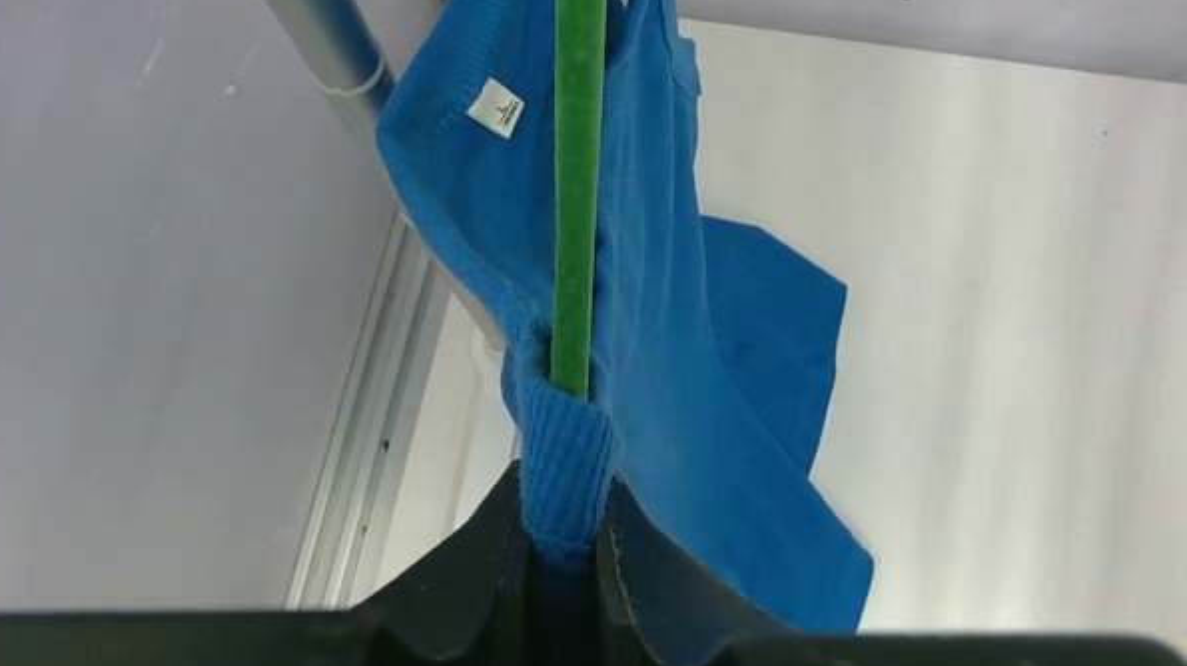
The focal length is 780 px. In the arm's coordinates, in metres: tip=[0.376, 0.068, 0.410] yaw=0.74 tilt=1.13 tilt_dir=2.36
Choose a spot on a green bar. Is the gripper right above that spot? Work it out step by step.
Green bar: pixel (563, 357)
Going straight down, the gripper lands at: (563, 474)
Gap right in the image: about 0.004 m
Gap up in the image: about 0.011 m
Image right, in the arm's axes = (cos(yaw), sin(yaw)) = (cos(0.74), sin(0.74)) = (0.738, 0.674)
Image up, in the arm's axes = (-sin(yaw), cos(yaw)) = (-0.674, 0.738)
Move = gap right * image right + gap up * image up = 0.004 * (0.738, 0.674) + 0.011 * (-0.674, 0.738) = (-0.004, 0.011) m
Target = tip + move = (0.376, 0.068) + (-0.004, 0.011) = (0.372, 0.079) m
Length of the move = sqrt((-0.004)^2 + 0.011^2) = 0.012 m
Lined up (within 0.02 m)? 0.012 < 0.02, so yes
